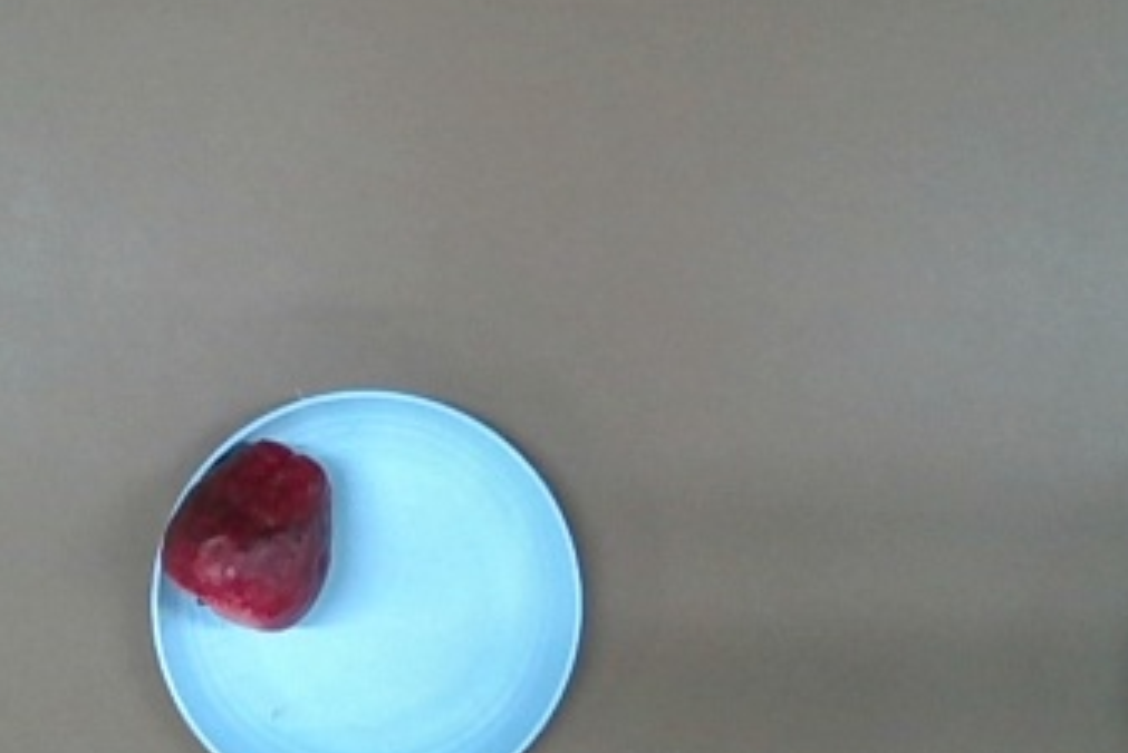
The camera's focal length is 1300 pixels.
If you stretched a string from the blue plate at (x=420, y=677) straight to the dark red apple at (x=249, y=543), how long would it be? Measure in inches. Roughly is fine. Say it as you would aloud.
=> Five inches
The dark red apple at (x=249, y=543) width? Measure in inches. Roughly is fine. Say it as you would aloud.
=> Three inches
